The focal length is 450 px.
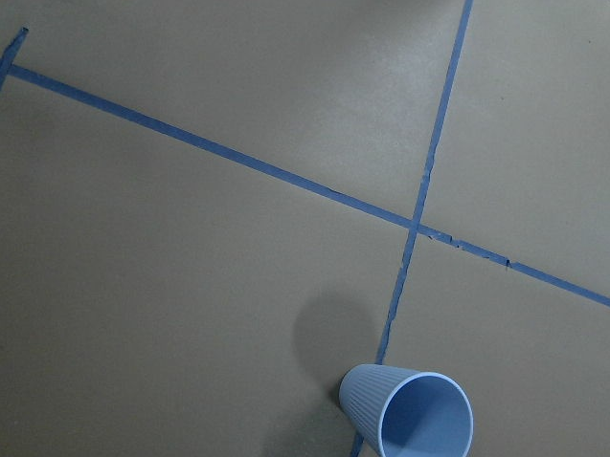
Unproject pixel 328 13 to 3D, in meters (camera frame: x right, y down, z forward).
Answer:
(0.025, -0.221, 0.460)

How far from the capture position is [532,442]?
0.493 metres

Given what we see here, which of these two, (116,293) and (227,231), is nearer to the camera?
(116,293)

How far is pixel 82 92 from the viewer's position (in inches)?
14.87

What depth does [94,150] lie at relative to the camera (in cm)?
37.7

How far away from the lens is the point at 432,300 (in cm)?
46.8

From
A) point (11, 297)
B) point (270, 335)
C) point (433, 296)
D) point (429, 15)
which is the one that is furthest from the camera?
point (429, 15)

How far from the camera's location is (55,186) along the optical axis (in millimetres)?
365

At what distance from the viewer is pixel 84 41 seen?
38.2cm

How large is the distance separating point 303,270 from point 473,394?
0.233 metres

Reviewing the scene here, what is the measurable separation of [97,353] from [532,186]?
0.492m

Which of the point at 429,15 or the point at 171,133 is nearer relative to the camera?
the point at 171,133

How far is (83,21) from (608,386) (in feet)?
2.260

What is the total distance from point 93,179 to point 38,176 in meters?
0.041

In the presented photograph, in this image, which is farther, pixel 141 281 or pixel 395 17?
pixel 395 17

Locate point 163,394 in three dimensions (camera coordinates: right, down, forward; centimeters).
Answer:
(-12.0, 14.1, 37.7)

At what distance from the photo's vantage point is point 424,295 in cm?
46.6

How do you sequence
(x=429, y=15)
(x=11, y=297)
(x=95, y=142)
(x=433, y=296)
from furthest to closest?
(x=429, y=15)
(x=433, y=296)
(x=95, y=142)
(x=11, y=297)

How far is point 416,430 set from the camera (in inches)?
15.42

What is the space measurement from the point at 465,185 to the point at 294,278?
0.224m

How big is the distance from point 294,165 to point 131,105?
155 millimetres

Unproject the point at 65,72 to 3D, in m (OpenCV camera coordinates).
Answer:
(-0.202, -0.132, 0.375)

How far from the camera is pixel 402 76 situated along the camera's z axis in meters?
0.481
